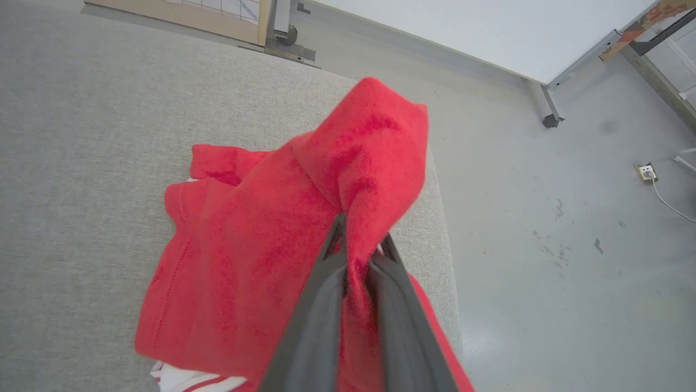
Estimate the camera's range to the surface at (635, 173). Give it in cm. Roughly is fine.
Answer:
130 cm
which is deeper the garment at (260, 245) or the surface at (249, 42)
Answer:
The surface at (249, 42)
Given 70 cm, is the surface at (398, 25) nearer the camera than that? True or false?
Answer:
False
